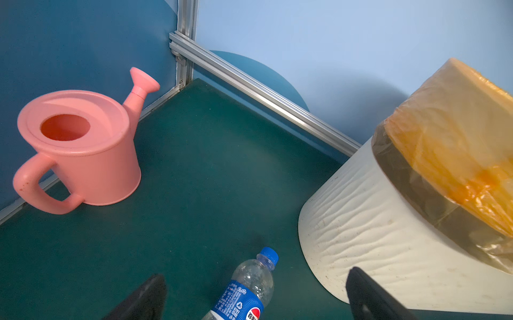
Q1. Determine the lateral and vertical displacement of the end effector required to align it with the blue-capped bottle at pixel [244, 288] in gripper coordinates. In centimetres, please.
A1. 0.8 centimetres to the left and 13.5 centimetres down

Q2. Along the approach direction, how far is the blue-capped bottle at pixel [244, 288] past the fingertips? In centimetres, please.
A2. Approx. 8.5 centimetres

